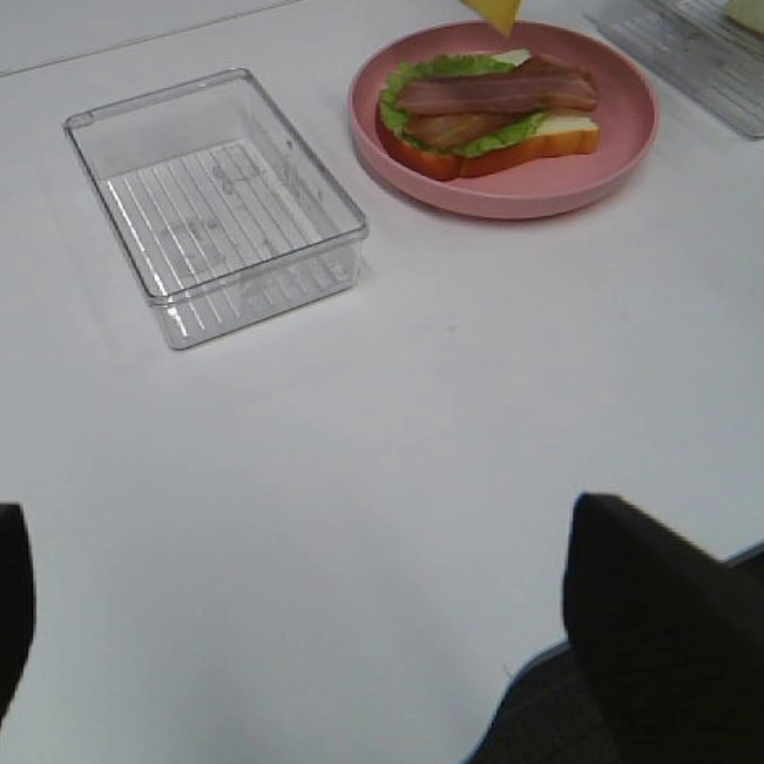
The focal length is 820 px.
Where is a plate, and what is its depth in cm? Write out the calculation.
Location: (543, 186)
Endpoints: (351, 120), (656, 120)
Apparent span = 656 - 351 = 305 px
Real span ≈ 20.3 cm
Distance from the camera = focal length * real span / apparent span = 820 * 20.3 / 305 = 54.6 cm
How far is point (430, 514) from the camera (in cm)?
39.8
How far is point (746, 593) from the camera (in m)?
0.089
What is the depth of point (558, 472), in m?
0.410
